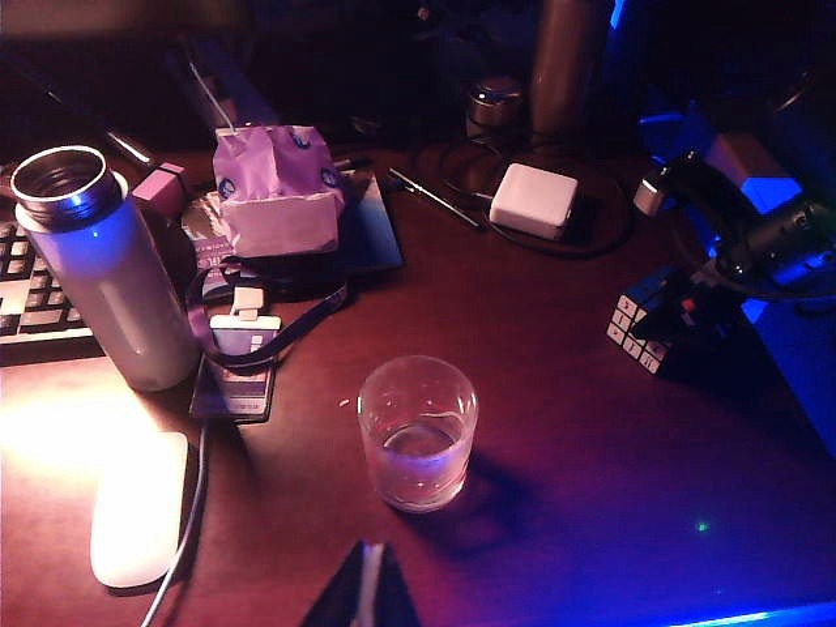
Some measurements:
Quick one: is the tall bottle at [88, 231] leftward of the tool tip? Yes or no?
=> yes
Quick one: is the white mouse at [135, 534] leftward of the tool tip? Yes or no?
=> yes
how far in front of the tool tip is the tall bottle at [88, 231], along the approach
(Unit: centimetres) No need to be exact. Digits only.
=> 28
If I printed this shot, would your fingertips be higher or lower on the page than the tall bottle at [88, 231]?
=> lower
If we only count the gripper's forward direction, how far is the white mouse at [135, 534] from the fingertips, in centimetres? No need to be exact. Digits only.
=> 22
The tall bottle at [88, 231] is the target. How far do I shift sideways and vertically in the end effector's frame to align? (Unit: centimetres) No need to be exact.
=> left: 20, down: 5
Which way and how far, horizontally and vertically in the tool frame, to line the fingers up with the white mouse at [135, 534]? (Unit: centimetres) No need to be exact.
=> left: 19, down: 25
